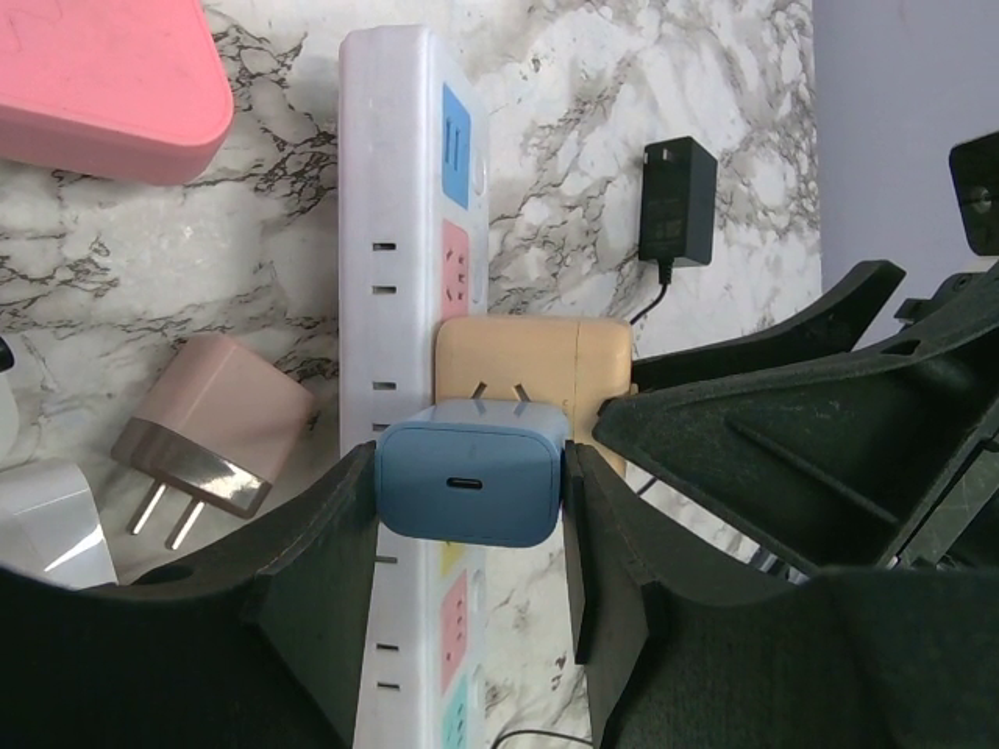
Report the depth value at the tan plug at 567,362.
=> 17.8 cm
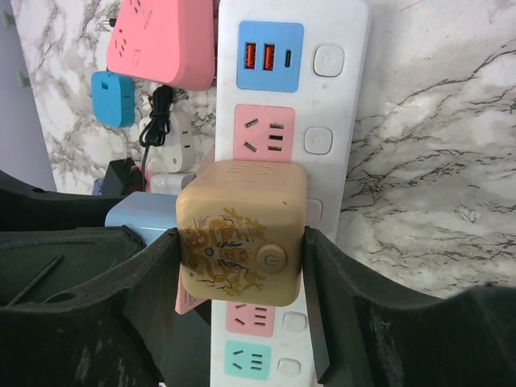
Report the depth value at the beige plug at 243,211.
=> 13.2 cm
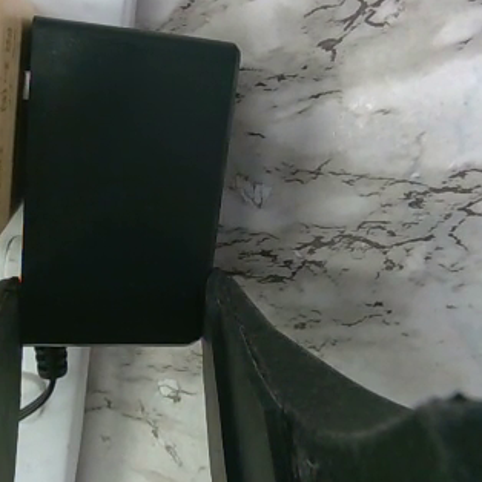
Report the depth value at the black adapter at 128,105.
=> 12.9 cm
